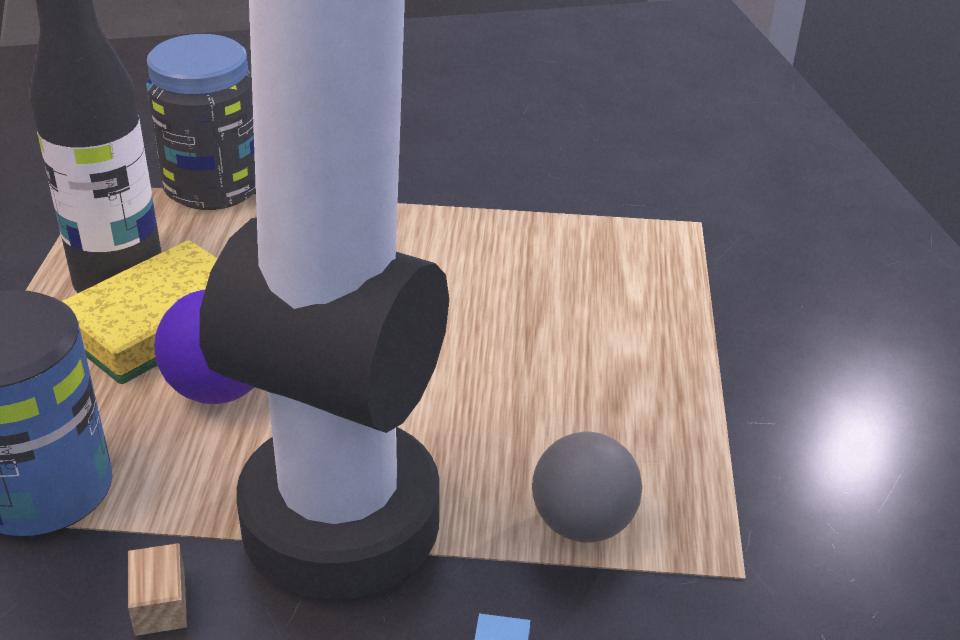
What depth does the camera see the spot at (102, 594) at?
[A] 60 cm
[B] 32 cm

[A] 60 cm

depth of the jar at pixel (203, 120)
[A] 82 cm
[B] 177 cm

[A] 82 cm

Say which is more distant from the camera: the ball at pixel (587, 487) or the spot at (123, 173).
[A] the spot at (123, 173)
[B] the ball at pixel (587, 487)

[A] the spot at (123, 173)

Who is nearer to the camera, the spot at (792, 455) or the block at pixel (156, 589)?
[A] the spot at (792, 455)
[B] the block at pixel (156, 589)

[B] the block at pixel (156, 589)

Guess how far the spot at (366, 146) is from the lens.
[A] 48 cm
[B] 95 cm

[A] 48 cm

Is the spot at (389, 343) located more distant from the camera compared to the spot at (270, 448)?
[A] No
[B] Yes

[A] No

Now find how far the jar at pixel (203, 120) is from the spot at (270, 448).
[A] 48 cm
[B] 17 cm
[C] 10 cm
[D] 29 cm

[D] 29 cm

Please tell me the depth of the spot at (255, 145) as seen from the camera.
[A] 92 cm
[B] 49 cm

[B] 49 cm

